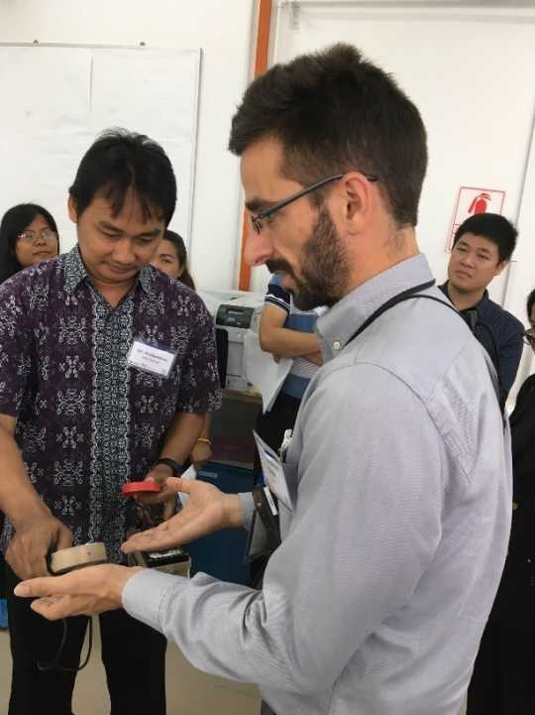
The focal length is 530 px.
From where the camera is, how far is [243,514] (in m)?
1.01

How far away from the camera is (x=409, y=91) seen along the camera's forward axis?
2.63 metres

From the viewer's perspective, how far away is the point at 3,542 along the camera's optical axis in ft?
3.92

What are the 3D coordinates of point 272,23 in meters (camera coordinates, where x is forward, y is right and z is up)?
(2.75, 0.03, 1.72)

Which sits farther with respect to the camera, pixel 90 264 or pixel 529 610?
pixel 529 610

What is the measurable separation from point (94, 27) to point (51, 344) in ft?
8.47

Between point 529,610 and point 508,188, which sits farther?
point 508,188

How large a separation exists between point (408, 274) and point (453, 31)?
2502 millimetres

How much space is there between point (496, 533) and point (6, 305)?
974 millimetres

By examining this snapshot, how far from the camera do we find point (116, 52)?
2873mm

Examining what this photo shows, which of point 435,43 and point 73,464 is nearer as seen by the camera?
point 73,464

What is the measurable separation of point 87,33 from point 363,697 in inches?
132

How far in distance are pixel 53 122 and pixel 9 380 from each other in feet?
8.20

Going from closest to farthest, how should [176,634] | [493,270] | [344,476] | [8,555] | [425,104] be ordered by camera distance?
[344,476]
[176,634]
[8,555]
[493,270]
[425,104]

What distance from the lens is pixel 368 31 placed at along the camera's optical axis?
8.64ft

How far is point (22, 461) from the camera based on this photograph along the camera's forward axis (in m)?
1.12

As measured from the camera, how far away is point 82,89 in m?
2.96

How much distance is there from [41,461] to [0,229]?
153 centimetres

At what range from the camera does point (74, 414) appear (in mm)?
1133

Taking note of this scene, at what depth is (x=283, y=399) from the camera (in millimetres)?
2152

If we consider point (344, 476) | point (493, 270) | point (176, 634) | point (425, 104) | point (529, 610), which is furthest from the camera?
point (425, 104)

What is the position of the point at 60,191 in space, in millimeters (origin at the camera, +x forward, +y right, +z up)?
(3133, -1210, 970)

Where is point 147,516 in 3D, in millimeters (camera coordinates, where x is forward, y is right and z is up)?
(1223, -275, -363)
